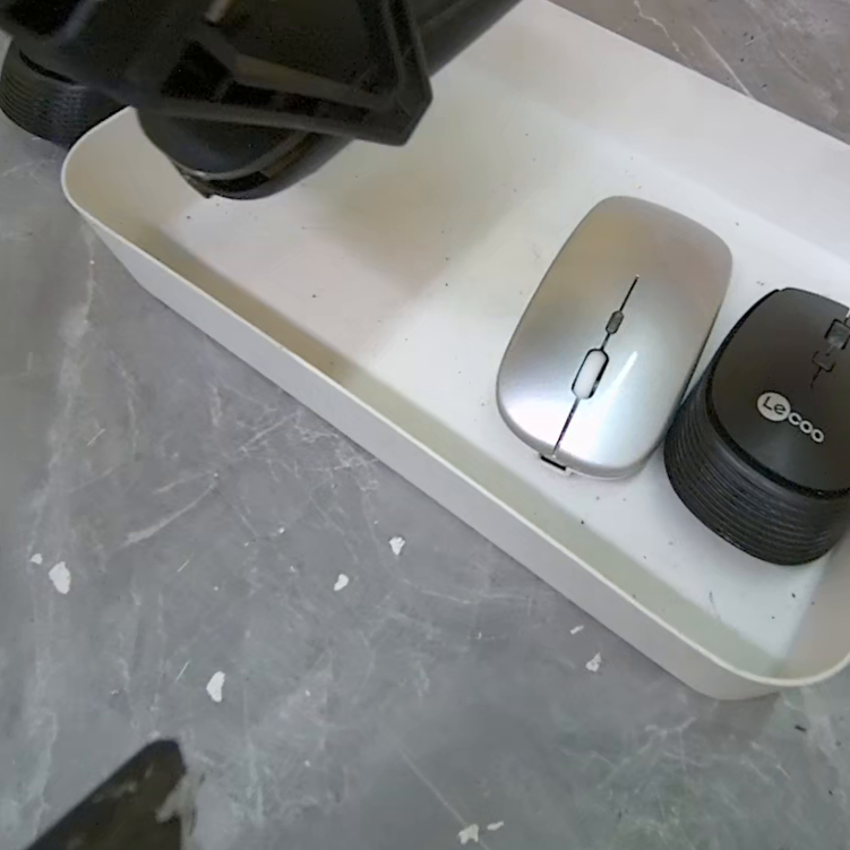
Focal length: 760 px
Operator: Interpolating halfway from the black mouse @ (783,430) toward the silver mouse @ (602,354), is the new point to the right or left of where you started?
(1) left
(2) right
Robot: (1) left
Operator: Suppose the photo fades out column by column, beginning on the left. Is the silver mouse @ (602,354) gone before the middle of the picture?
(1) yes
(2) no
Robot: (2) no
